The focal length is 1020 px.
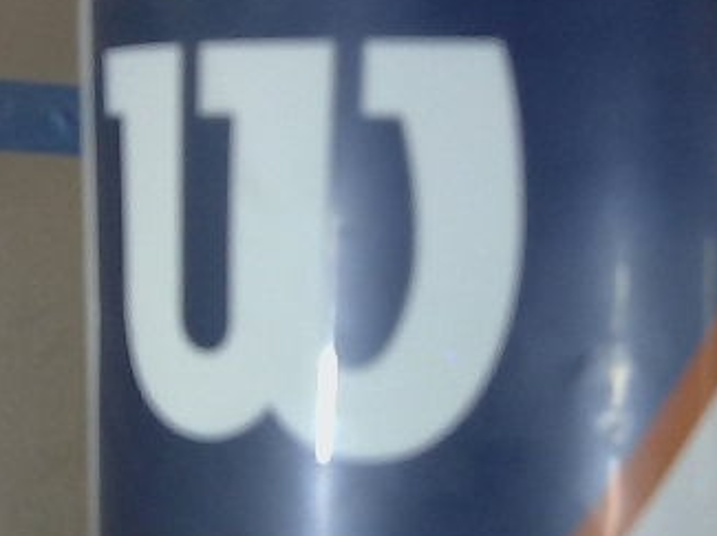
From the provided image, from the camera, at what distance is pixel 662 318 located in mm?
77

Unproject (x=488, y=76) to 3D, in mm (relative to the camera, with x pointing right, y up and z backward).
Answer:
(9, 14, -73)

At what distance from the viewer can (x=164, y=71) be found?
7.9 cm

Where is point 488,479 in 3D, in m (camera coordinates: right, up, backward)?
(0.010, -0.016, -0.077)

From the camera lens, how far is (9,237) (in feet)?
0.47

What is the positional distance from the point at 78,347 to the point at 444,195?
0.09 meters

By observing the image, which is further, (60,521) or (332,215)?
(60,521)

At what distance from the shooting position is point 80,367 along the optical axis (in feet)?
0.48

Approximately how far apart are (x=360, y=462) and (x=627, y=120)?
32mm

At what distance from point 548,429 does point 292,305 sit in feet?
0.07

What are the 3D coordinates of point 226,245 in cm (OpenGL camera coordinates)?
(-1.0, 0.2, -7.8)

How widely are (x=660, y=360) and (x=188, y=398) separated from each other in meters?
0.04

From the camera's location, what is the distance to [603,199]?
75 millimetres

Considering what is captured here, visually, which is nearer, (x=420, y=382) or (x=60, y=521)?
(x=420, y=382)

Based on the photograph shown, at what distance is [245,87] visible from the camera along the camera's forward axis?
0.08 meters

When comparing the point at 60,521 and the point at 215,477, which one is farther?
the point at 60,521

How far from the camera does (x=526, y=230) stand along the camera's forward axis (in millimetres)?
75

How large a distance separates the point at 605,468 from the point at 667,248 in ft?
0.06

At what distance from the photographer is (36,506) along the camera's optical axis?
0.493ft

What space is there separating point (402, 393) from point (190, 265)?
19mm

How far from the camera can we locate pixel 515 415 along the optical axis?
76 mm
